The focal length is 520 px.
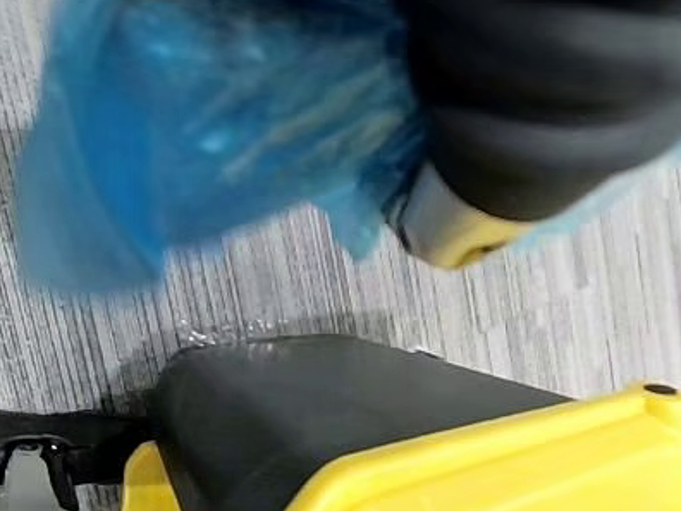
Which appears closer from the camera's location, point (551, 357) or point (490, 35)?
point (490, 35)

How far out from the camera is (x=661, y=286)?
3.726 ft

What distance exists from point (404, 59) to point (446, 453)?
21.9 cm

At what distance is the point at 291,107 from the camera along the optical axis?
0.286 ft

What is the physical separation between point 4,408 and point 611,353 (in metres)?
1.001

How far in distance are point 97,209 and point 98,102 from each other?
0.94 inches

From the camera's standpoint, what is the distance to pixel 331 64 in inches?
3.16

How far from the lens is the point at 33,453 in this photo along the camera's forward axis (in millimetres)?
537

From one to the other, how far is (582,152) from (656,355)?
1.271 meters

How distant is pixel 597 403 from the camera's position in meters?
0.307

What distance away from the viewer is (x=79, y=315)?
1.844ft

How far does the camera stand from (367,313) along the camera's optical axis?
71.9cm

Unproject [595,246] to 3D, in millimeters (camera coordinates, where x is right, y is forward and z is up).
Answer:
(489, 995, 20)

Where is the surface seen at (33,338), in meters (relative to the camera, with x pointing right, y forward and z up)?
(-0.317, 0.547, -0.083)

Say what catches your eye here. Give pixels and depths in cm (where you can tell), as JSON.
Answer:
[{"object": "can", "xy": [306, 420]}, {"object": "bag", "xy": [205, 147], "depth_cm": 9.4}]

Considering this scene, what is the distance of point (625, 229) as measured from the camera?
3.438ft

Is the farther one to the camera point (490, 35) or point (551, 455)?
point (551, 455)

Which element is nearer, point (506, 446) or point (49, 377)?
point (506, 446)
